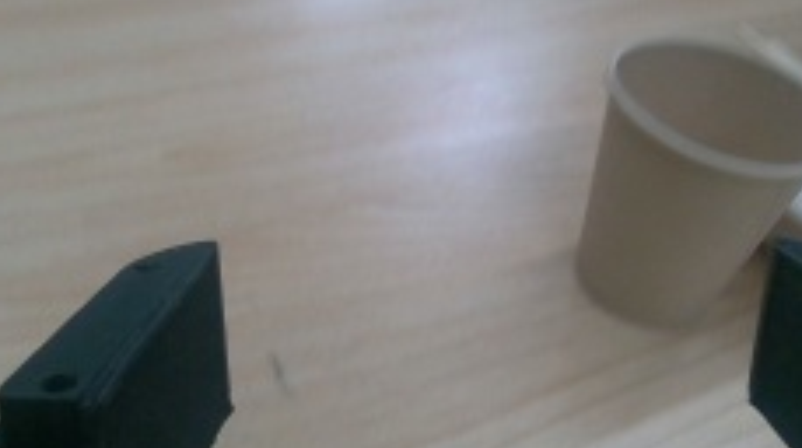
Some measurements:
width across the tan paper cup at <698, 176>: 0.06 metres
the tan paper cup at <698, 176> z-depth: 0.22 metres
